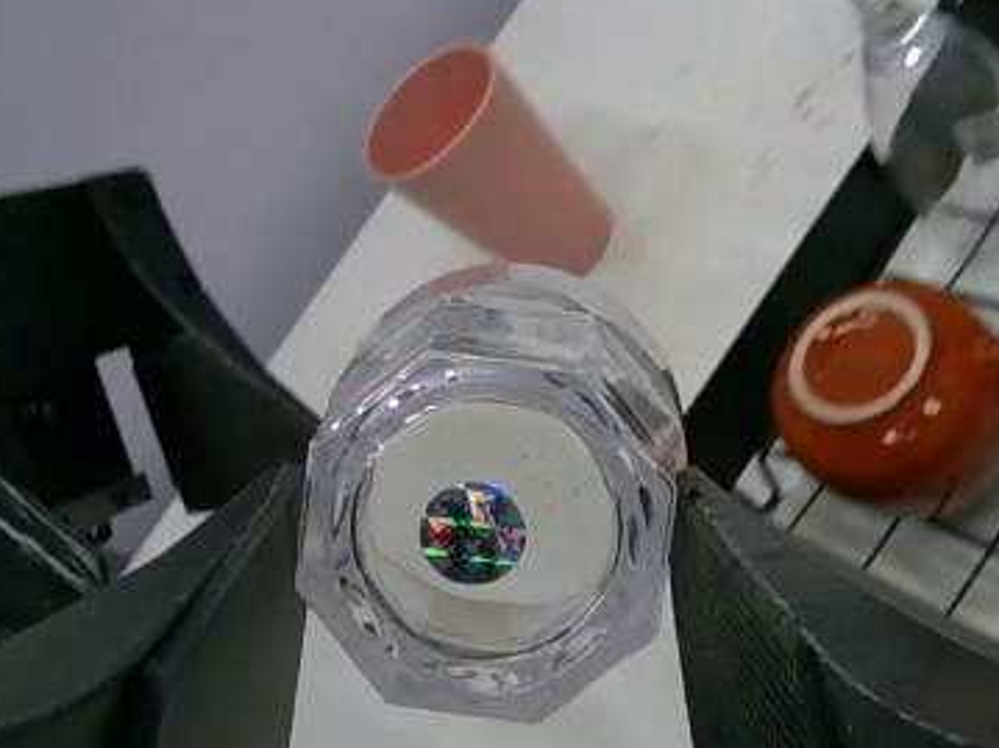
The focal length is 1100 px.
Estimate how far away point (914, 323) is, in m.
0.366
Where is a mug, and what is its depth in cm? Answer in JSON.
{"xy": [897, 401], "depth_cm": 35.6}
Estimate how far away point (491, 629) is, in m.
0.141
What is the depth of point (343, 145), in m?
0.804
